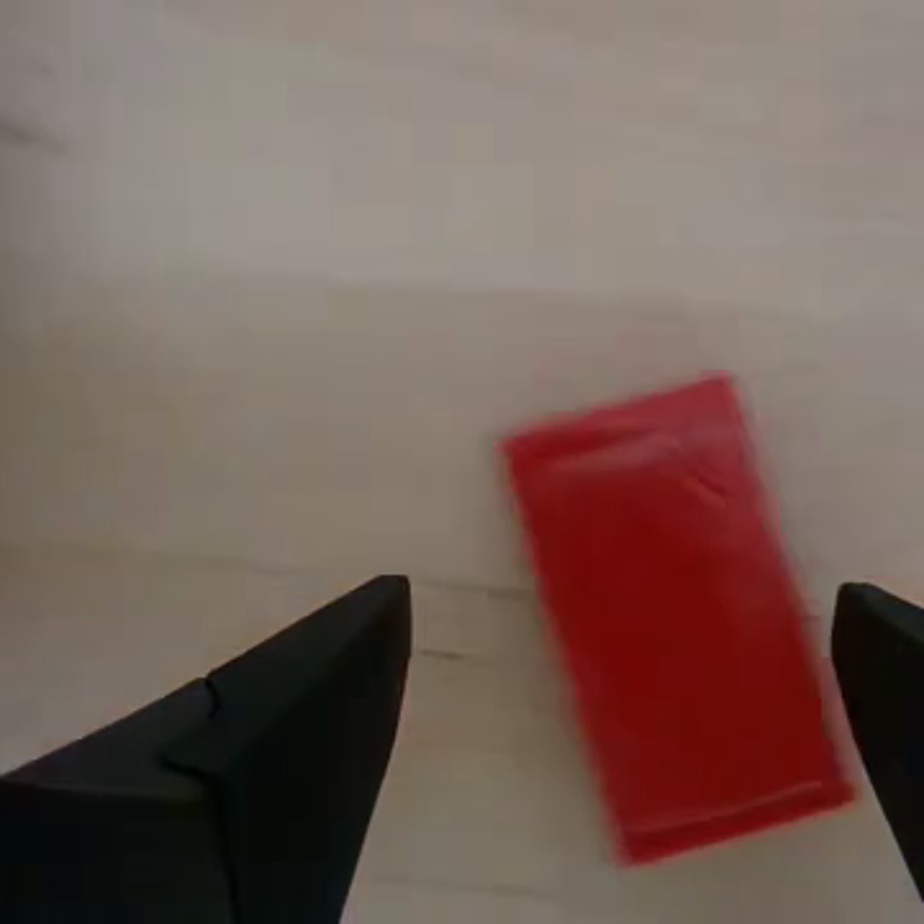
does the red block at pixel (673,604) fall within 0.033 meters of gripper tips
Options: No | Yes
Yes
